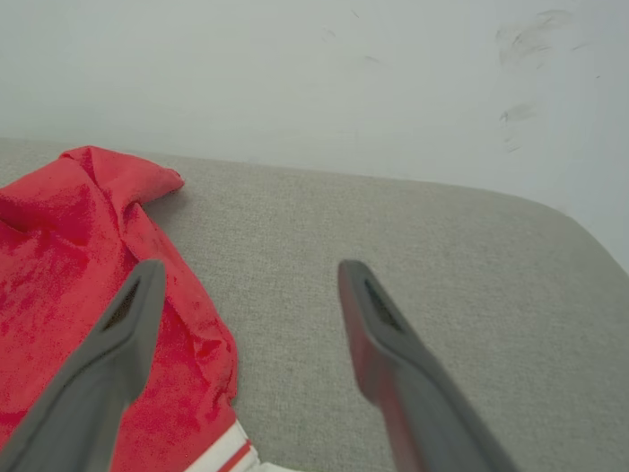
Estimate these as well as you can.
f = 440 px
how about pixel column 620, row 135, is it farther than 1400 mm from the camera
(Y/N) N
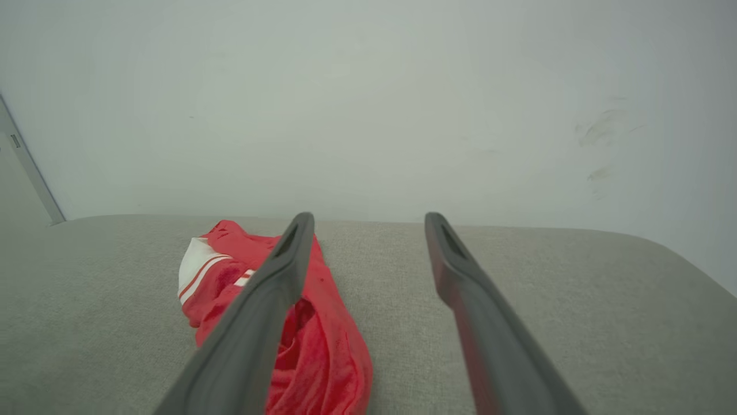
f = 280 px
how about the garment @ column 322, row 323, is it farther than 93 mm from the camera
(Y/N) Y
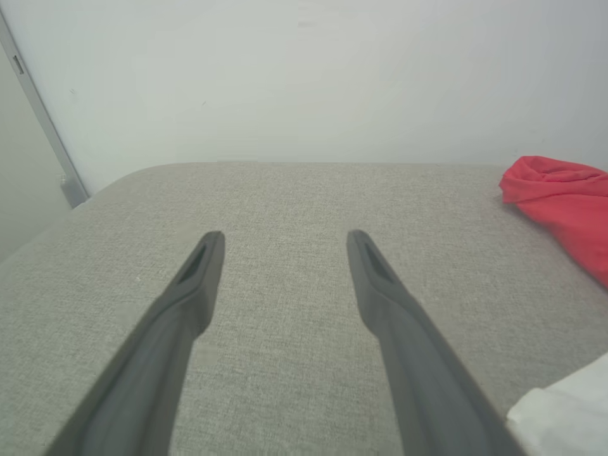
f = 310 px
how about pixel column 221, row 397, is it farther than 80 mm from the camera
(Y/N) Y
